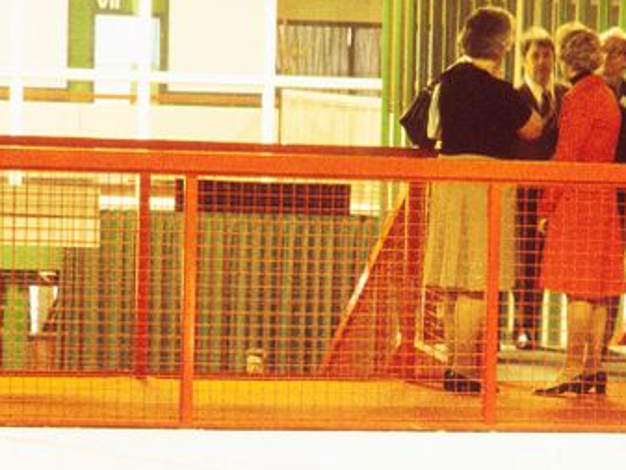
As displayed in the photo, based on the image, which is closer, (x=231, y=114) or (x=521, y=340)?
(x=521, y=340)

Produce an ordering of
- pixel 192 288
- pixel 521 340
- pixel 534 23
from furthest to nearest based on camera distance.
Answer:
pixel 534 23 > pixel 521 340 > pixel 192 288

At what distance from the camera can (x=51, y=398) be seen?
11990 millimetres

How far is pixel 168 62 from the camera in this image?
3268 centimetres

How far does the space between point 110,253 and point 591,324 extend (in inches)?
534

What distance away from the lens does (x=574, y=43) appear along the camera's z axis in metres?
10.9

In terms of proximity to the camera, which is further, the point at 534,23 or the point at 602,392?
the point at 534,23

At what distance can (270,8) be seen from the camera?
27.7 meters

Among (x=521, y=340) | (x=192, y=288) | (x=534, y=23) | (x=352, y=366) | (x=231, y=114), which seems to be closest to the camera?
(x=192, y=288)

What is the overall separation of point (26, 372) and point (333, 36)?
20802mm

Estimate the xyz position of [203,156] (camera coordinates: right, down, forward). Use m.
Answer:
(-0.35, -0.25, 10.10)

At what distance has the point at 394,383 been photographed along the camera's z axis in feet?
42.2

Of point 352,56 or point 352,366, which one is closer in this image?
point 352,366

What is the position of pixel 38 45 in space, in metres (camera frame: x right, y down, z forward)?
(-2.91, -2.00, 33.18)

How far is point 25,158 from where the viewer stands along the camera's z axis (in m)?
10.0

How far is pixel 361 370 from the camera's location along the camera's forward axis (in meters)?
14.2

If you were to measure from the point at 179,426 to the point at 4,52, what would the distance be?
888 inches

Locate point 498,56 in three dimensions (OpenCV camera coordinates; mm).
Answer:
(644, -618, 10794)

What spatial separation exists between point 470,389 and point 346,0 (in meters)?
21.3

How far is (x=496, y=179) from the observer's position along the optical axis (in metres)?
10.4

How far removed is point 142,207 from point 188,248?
5.23ft

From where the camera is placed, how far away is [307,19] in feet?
109

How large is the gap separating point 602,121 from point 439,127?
2.44ft
